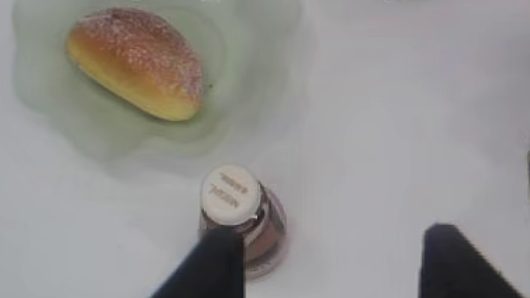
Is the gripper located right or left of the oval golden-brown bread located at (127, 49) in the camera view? right
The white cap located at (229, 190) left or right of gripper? left
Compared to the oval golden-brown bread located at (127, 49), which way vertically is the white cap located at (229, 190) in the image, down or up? down
